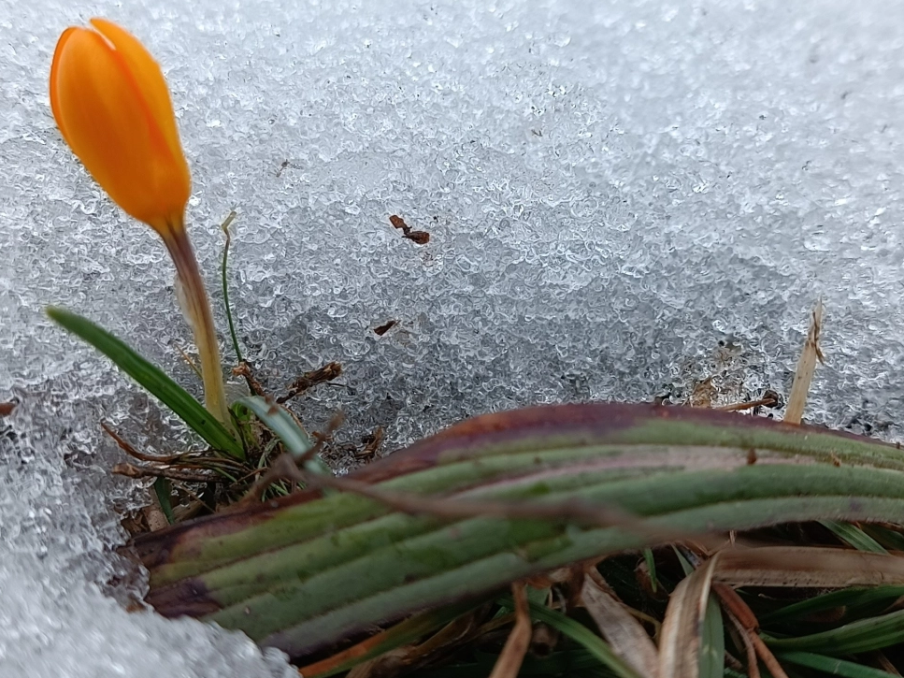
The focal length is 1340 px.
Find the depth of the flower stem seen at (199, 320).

18.8 cm

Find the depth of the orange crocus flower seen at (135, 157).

17.0 cm

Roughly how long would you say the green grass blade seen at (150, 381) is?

3.4 cm

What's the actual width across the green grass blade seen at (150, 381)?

0.4 cm

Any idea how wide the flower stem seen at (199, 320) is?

0.3 cm

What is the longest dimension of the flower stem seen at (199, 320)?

2.9 cm

